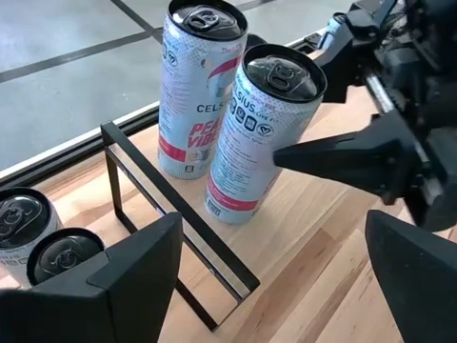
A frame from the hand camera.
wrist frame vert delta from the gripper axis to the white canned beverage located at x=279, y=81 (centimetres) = up 4.5
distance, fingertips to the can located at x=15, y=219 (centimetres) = 22.9
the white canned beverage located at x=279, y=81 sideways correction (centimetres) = right 0.9
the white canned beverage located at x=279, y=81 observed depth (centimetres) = 17.7
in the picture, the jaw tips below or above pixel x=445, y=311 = above
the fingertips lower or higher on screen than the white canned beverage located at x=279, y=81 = lower
